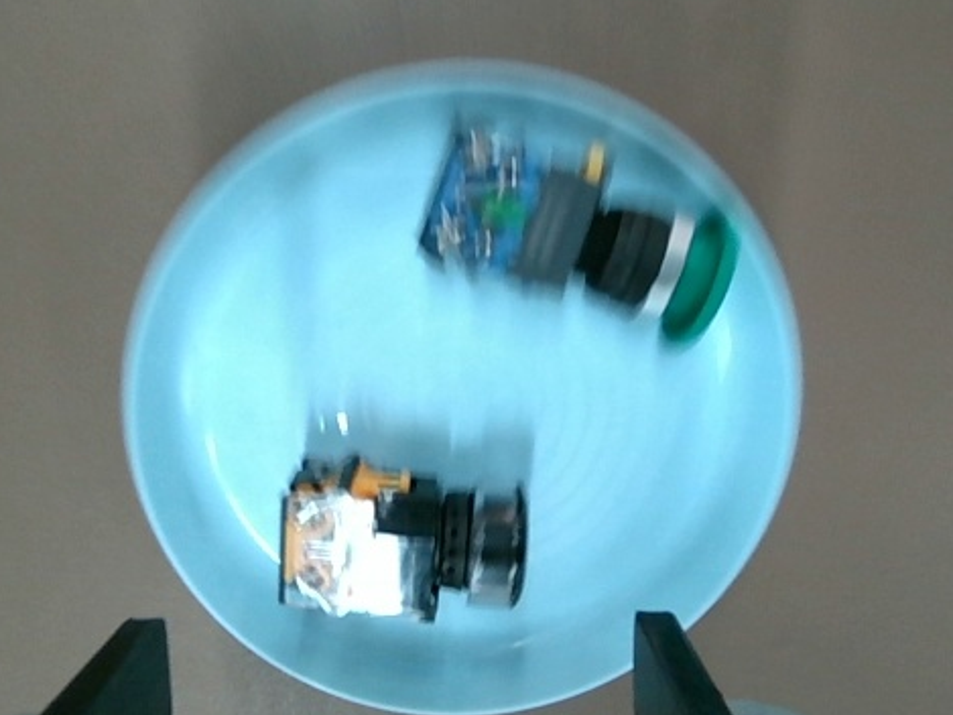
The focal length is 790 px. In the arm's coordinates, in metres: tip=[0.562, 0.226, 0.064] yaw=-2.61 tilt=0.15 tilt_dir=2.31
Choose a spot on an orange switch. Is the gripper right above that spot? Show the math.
Orange switch: at (403, 547)
Going straight down, the gripper lands at: (411, 521)
Offset right in the picture ≈ -0.003 m
Offset up in the picture ≈ -0.007 m
Picture right, in the arm's axes = (cos(yaw), sin(yaw)) = (cos(-2.61), sin(-2.61)) = (-0.862, -0.507)
Picture up, in the arm's axes = (-sin(yaw), cos(yaw)) = (0.507, -0.862)
Move = offset right × picture right + offset up × picture up = -0.003 × (-0.862, -0.507) + (-0.007) × (0.507, -0.862) = (-0.001, 0.008) m
Goal = tip + move = (0.562, 0.226) + (-0.001, 0.008) = (0.561, 0.234) m
Distance to move = √((-0.001)² + 0.008²) = 0.008 m
Lined up (within 0.02 m)? 0.008 < 0.02, so yes
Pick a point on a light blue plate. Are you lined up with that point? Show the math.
Light blue plate: at (206, 368)
Going straight down, the gripper lands at: (411, 521)
Offset right in the picture ≈ -0.059 m
Offset up in the picture ≈ 0.038 m
Picture right, in the arm's axes = (cos(yaw), sin(yaw)) = (cos(-2.61), sin(-2.61)) = (-0.862, -0.507)
Picture up, in the arm's axes = (-sin(yaw), cos(yaw)) = (0.507, -0.862)
Move = offset right × picture right + offset up × picture up = -0.059 × (-0.862, -0.507) + 0.038 × (0.507, -0.862) = (0.070, -0.003) m
Goal = tip + move = (0.562, 0.226) + (0.070, -0.003) = (0.632, 0.223) m
Distance to move = √(0.070² + (-0.003)²) = 0.070 m
Lined up (within 0.02 m)? 0.070 ≥ 0.02, so no
